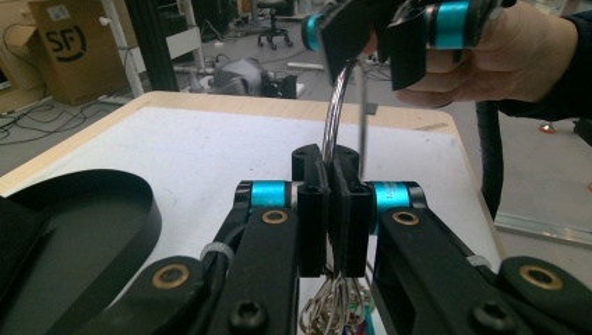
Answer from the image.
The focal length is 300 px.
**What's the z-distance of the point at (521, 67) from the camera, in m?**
0.197

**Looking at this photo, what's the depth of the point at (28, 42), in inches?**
77.1

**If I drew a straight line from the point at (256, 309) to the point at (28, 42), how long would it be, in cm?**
271.0

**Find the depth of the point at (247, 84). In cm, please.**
181.6

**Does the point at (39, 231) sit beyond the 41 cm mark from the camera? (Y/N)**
N

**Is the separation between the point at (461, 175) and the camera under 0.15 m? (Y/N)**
N

